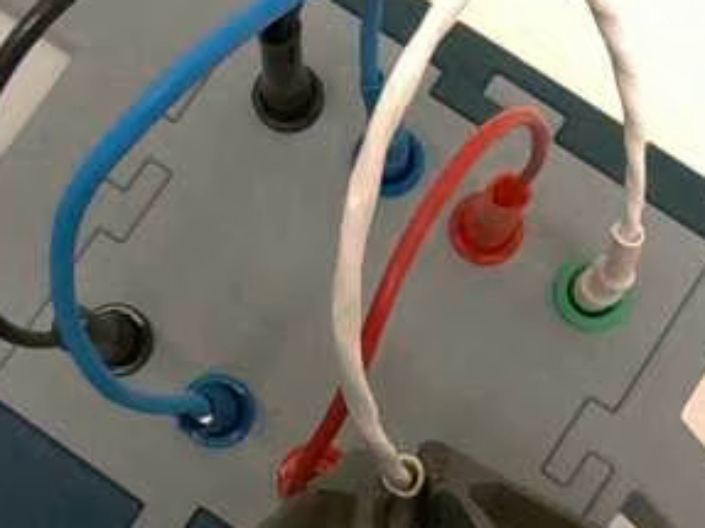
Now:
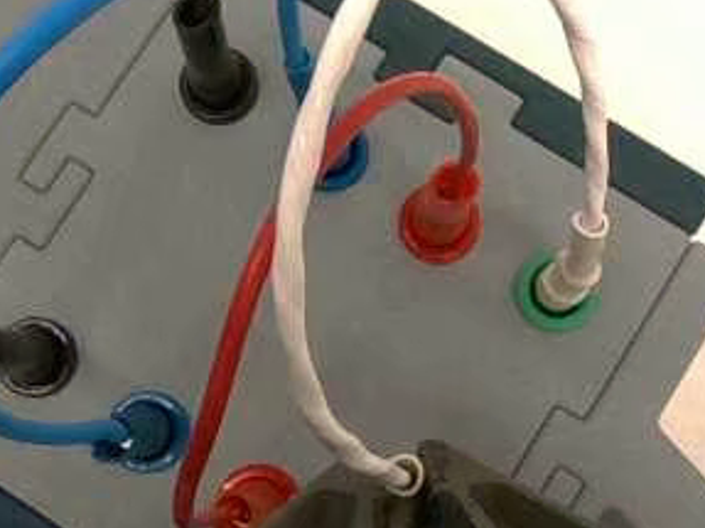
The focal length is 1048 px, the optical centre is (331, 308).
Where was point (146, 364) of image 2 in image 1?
[215, 350]
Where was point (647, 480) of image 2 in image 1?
[669, 468]
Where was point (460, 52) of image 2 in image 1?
[509, 73]
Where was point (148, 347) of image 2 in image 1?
[217, 334]
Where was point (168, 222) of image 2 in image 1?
[238, 220]
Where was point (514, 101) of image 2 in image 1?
[558, 120]
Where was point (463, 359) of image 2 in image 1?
[505, 353]
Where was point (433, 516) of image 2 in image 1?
on the gripper
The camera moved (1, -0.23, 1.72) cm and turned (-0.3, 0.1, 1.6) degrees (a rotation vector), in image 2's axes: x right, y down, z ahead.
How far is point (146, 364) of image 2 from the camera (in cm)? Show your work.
Same point in image 1: (215, 350)
Lens distortion: small
With the camera's turn undone = (215, 350) rotated by (0.3, -0.1, -1.6) degrees = (214, 348)
Shift in x = 214 − 146 = 68 px
Pixels from centre = 214 − 331 = -117 px
Depth = (focal length × move right − pixels from centre × move ahead) ÷ shift = (1048 × 1 − (-117) × 1.72) ÷ 68 = (1048 − (-201.24)) ÷ 68 = 1249.24 ÷ 68 = 18.4 cm
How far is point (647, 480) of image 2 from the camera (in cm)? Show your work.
Same point in image 1: (669, 468)
Lens distortion: small
With the camera's turn undone = (669, 468) rotated by (0.3, -0.1, -1.6) degrees = (671, 453)
Shift in y = 453 − 480 = -27 px
Pixels from centre = 453 − 308 = 145 px
Depth = (focal length × move down − pixels from centre × move ahead) ÷ shift = (1048 × (-0.23) − 145 × 1.72) ÷ (-27) = (-241.04 − 249.4) ÷ (-27) = -490.44 ÷ (-27) = 18.2 cm
